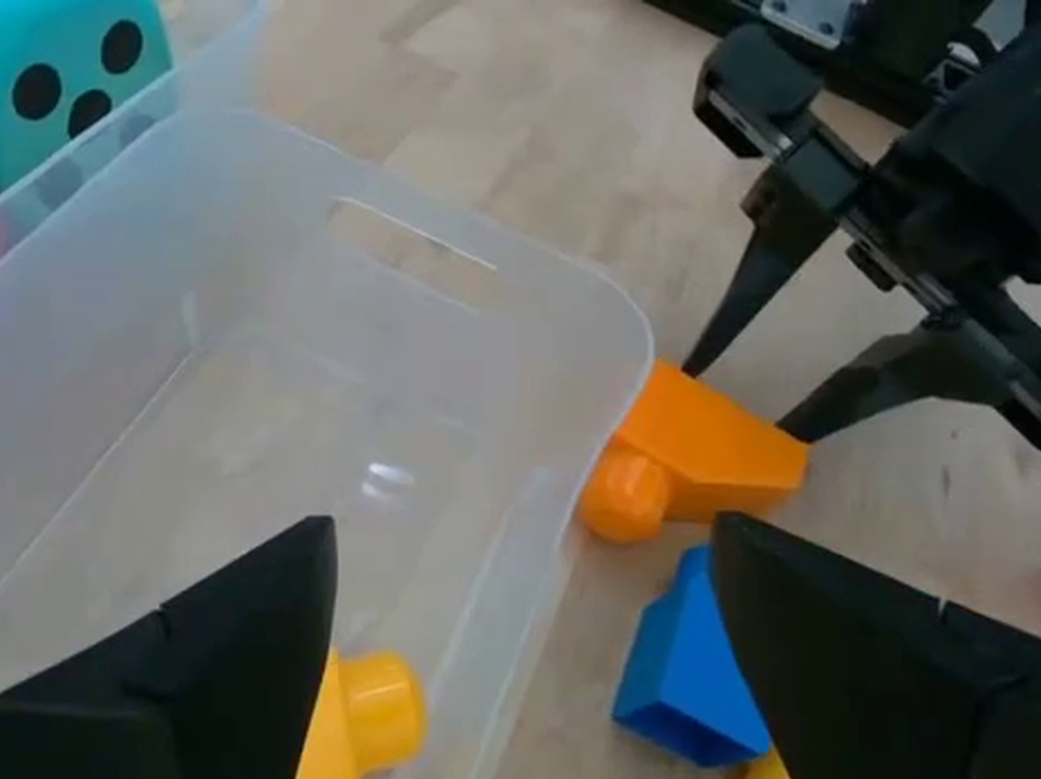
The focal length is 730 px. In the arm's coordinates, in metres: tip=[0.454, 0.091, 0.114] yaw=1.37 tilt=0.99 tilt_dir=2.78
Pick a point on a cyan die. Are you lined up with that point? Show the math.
Cyan die: at (25, 66)
Where the gripper would land, going straight down: (411, 683)
Error right in the picture ~ -0.122 m
Error up in the picture ~ 0.142 m
Picture right, in the arm's axes = (cos(yaw), sin(yaw)) = (cos(1.37), sin(1.37)) = (0.199, 0.980)
Picture up, in the arm's axes = (-sin(yaw), cos(yaw)) = (-0.980, 0.199)
Move = error right * picture right + error up * picture up = -0.122 * (0.199, 0.980) + 0.142 * (-0.980, 0.199) = (-0.163, -0.091) m
New position = tip + move = (0.454, 0.091) + (-0.163, -0.091) = (0.291, 0.000) m
Distance to move = sqrt((-0.163)**2 + (-0.091)**2) = 0.187 m
Lined up (within 0.02 m)? 0.187 >= 0.02, so no
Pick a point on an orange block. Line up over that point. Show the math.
Orange block: at (697, 462)
Where the gripper would land, going straight down: (411, 683)
Error right in the picture ~ 0.088 m
Error up in the picture ~ 0.071 m
Picture right, in the arm's axes = (cos(yaw), sin(yaw)) = (cos(1.37), sin(1.37)) = (0.199, 0.980)
Picture up, in the arm's axes = (-sin(yaw), cos(yaw)) = (-0.980, 0.199)
Move = error right * picture right + error up * picture up = 0.088 * (0.199, 0.980) + 0.071 * (-0.980, 0.199) = (-0.052, 0.100) m
New position = tip + move = (0.454, 0.091) + (-0.052, 0.100) = (0.402, 0.191) m
Distance to move = sqrt((-0.052)**2 + 0.100**2) = 0.113 m
Lined up before the move (within 0.02 m)? 0.113 >= 0.02, so no
